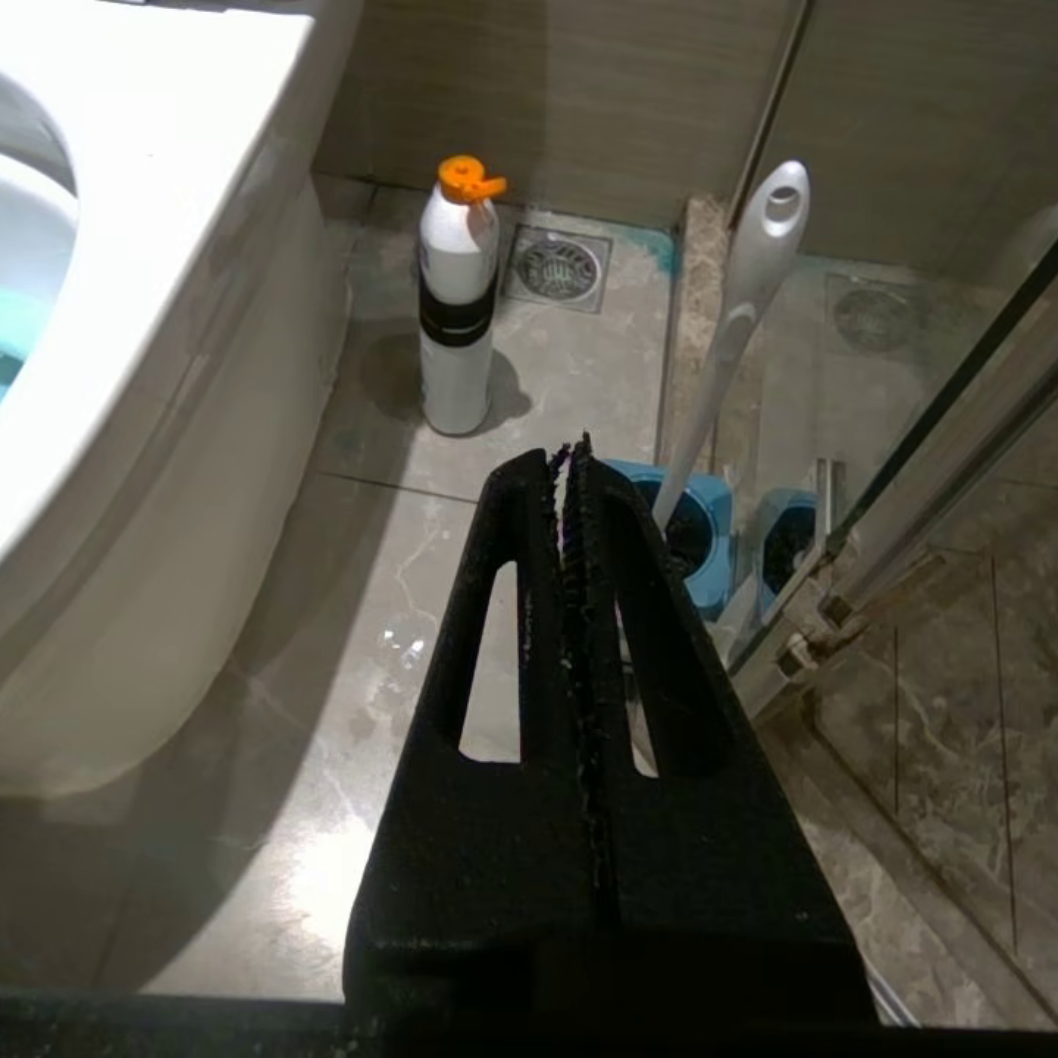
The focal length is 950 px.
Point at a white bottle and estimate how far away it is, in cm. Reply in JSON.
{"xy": [462, 215], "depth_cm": 65.8}
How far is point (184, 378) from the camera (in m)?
0.462
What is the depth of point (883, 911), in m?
0.673
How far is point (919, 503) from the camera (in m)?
0.355
